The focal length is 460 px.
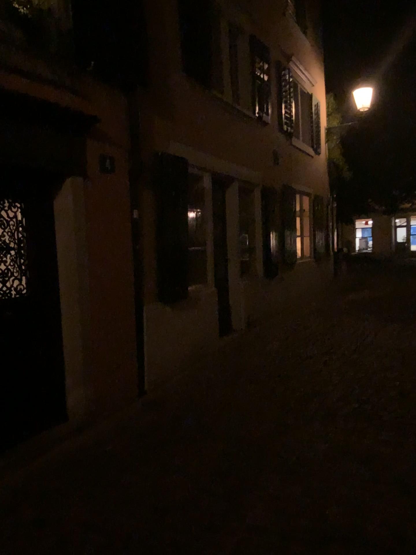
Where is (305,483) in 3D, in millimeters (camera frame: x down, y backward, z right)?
(1283, -2801, 596)

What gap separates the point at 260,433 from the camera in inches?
139

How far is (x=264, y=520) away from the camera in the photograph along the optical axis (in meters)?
2.49

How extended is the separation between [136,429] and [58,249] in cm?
156

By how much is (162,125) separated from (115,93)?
30.5 inches

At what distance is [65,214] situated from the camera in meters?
3.66

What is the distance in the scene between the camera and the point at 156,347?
15.4ft

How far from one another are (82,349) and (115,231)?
3.51ft

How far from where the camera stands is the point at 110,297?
4078 millimetres

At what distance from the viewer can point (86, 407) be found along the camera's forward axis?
12.5 feet

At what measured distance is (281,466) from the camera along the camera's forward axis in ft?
9.93

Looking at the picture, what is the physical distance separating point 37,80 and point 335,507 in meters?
3.36

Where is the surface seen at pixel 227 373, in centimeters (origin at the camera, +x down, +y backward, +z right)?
(108, -493, 22)

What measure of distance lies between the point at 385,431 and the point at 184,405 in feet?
5.50

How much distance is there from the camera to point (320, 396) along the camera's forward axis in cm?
418

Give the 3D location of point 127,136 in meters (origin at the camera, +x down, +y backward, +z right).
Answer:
(-1.25, -4.29, -0.73)

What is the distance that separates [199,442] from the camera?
3.43 metres
